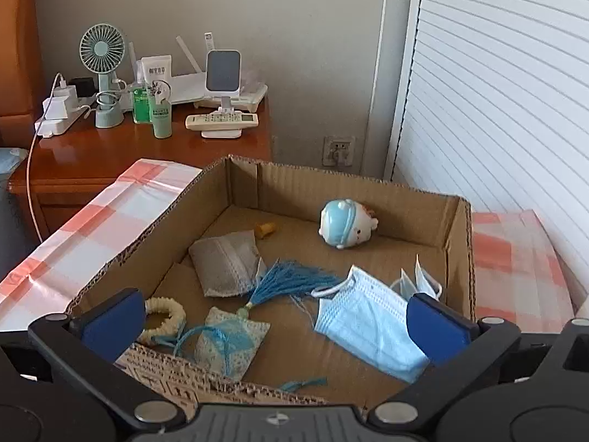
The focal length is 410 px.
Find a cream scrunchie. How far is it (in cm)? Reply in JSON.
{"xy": [165, 314], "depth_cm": 31.0}
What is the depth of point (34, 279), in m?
0.349
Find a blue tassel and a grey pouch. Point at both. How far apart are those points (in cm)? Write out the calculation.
Blue tassel: pixel (231, 342), depth ≈ 27.4 cm
Grey pouch: pixel (226, 262), depth ≈ 34.0 cm
Gap across the image ≈ 4.8 cm
Depth gap = 34.0 − 27.4 = 6.6 cm
Straight-line distance = √(gap across the image² + depth gap²) = √(4.8² + 6.6²) = 8.2 cm
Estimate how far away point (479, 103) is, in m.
0.617
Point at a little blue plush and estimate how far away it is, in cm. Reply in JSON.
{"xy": [343, 224], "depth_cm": 37.3}
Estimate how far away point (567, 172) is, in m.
0.407
